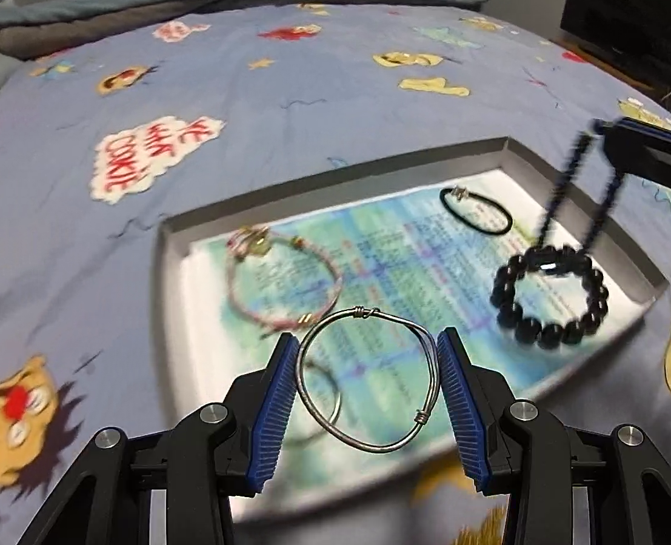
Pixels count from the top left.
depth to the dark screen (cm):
84
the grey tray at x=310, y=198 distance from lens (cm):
26
